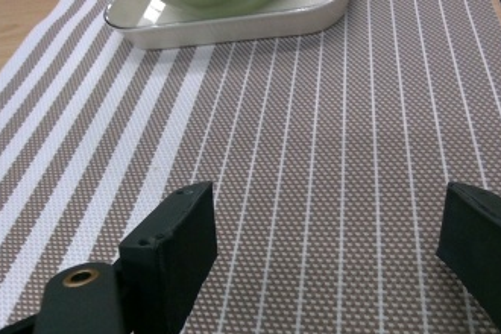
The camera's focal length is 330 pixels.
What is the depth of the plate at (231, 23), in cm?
19.5
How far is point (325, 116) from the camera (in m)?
0.15
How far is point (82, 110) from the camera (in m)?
0.18
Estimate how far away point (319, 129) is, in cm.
14.6
